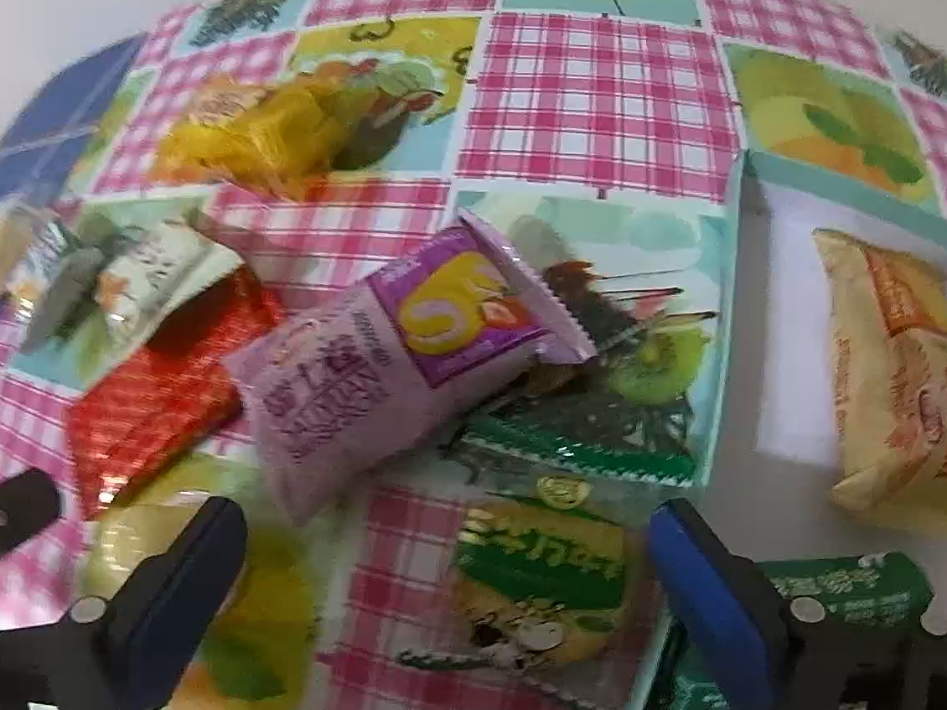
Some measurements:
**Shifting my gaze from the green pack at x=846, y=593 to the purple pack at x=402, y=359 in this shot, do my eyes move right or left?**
Left.

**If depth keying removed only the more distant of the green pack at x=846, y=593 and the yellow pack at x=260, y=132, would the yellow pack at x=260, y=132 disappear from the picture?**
Yes.

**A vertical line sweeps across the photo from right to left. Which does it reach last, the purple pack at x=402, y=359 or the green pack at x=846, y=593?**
The purple pack.

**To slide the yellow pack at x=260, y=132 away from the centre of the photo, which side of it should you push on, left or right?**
Right.

